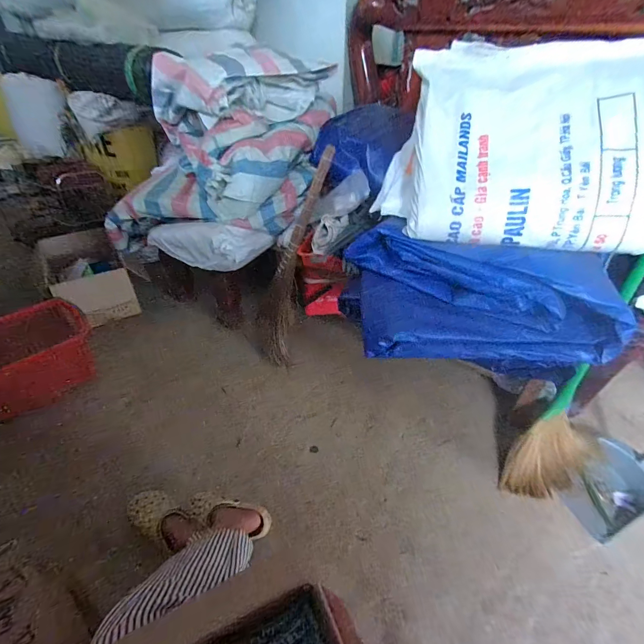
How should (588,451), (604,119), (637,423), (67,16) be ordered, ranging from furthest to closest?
(67,16) → (637,423) → (588,451) → (604,119)

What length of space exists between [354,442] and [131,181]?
2.02m

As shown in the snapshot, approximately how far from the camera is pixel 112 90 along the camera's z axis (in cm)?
186.8

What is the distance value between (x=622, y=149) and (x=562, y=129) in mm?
143

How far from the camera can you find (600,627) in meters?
0.87

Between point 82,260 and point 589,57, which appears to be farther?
point 82,260

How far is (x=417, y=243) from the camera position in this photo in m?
0.98

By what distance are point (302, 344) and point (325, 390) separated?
0.801ft

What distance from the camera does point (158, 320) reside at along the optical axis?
1800 mm

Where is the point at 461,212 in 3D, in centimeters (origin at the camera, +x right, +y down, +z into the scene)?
(36.4, -28.4, 88.0)

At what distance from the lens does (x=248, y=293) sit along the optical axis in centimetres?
154.3

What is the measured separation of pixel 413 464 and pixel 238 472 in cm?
58.8

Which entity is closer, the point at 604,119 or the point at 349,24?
the point at 604,119

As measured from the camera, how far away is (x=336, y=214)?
4.274ft

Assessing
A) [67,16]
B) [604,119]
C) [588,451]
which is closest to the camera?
[604,119]

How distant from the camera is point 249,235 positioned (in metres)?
1.30

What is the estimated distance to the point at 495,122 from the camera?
899mm

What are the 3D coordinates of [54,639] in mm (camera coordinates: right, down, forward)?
(-520, 616, 658)

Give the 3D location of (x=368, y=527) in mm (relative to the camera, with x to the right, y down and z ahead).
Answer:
(139, 613, 1011)

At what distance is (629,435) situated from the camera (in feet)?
4.54

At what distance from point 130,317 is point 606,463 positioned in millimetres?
2086

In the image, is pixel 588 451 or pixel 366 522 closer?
pixel 366 522

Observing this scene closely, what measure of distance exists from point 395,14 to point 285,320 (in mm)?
1429
